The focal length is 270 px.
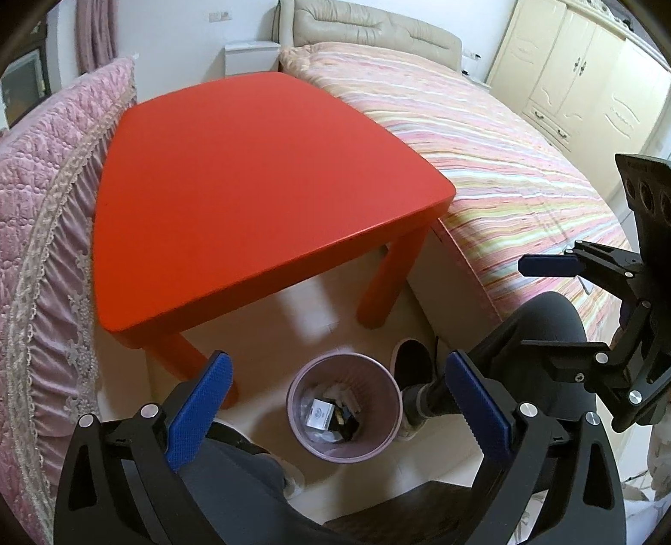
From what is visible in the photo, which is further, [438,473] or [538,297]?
[438,473]

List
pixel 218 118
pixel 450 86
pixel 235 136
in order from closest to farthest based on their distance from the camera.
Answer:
1. pixel 235 136
2. pixel 218 118
3. pixel 450 86

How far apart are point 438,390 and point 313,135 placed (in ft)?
1.691

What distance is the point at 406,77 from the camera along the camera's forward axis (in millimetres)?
1149

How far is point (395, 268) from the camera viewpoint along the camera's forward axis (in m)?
0.546

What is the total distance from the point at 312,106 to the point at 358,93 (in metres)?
0.404

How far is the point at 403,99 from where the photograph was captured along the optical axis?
2.679 ft

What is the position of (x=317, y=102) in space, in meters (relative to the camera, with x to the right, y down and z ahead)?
(-0.041, -0.387, 0.511)

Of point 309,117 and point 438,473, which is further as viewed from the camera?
point 438,473

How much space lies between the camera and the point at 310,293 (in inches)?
30.26

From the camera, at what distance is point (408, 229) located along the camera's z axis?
0.353 meters

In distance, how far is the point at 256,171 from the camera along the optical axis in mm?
329

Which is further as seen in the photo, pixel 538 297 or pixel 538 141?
pixel 538 141

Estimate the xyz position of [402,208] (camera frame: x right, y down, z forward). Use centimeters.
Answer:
(8.6, -8.3, 32.6)

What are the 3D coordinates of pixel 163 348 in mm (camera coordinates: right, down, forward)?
(-216, 93, 270)

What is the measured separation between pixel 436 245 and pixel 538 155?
1008 mm

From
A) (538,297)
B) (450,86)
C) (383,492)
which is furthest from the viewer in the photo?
(450,86)

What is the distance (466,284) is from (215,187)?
18.50 inches

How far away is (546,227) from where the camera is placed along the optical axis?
51.9 centimetres

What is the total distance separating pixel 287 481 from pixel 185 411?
0.523 metres

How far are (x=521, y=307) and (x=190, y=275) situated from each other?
0.417 metres

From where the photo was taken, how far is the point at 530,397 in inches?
8.91

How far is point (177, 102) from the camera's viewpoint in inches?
18.58
